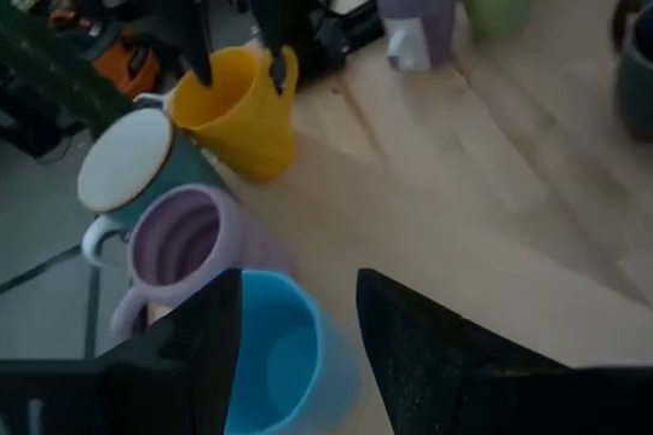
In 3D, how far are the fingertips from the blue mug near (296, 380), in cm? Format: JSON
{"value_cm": 18.0}

